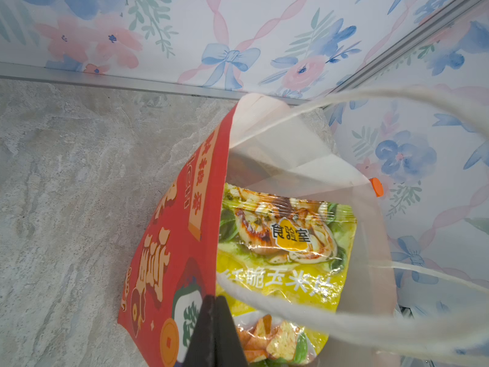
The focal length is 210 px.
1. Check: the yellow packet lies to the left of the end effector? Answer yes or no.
no
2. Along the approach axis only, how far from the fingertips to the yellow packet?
5.1 cm
